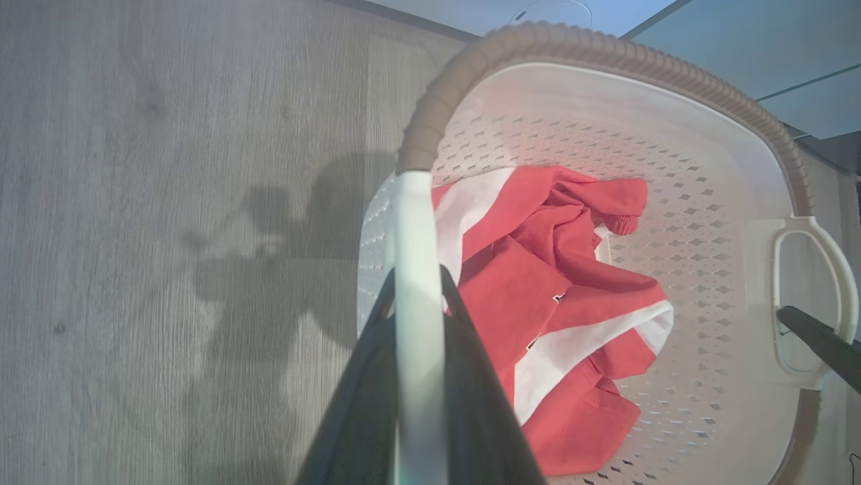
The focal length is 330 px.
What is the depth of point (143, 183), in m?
0.344
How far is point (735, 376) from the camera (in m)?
0.224
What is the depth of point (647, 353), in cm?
20.7
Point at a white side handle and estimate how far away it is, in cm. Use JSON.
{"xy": [410, 215], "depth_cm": 8.2}
